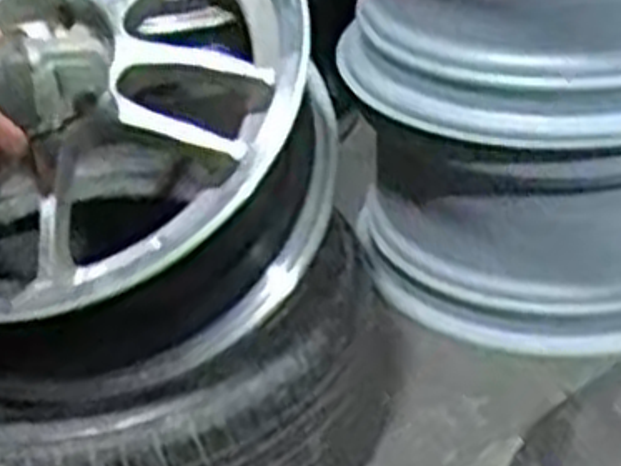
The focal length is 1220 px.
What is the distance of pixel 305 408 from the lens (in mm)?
1027

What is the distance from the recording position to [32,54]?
911mm

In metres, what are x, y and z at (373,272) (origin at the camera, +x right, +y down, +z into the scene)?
(0.059, 0.036, 1.148)

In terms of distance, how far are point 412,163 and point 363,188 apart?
276 millimetres

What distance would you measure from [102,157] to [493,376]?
0.46 meters

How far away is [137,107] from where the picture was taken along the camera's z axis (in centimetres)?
100.1

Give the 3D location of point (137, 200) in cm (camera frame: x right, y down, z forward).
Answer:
(-19.2, -3.6, 135.8)

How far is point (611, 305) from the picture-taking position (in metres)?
1.22

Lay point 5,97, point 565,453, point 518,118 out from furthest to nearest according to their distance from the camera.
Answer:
1. point 518,118
2. point 565,453
3. point 5,97

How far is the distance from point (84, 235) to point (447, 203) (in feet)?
1.29

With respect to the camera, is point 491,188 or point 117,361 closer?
point 117,361

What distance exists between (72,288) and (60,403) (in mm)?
186

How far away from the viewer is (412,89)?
119.8cm

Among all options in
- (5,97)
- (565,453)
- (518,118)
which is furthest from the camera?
(518,118)

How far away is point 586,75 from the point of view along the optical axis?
3.870ft

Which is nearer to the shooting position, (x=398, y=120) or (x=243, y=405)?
(x=243, y=405)

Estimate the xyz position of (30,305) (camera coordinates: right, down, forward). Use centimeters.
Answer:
(-21.2, 5.5, 93.4)

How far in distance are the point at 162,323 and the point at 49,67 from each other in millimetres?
257

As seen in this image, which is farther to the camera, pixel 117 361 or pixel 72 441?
pixel 117 361

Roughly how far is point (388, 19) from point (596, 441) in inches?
17.53

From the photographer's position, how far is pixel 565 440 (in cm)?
108.4

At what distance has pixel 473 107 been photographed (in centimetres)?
119.3

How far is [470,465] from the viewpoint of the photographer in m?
1.08
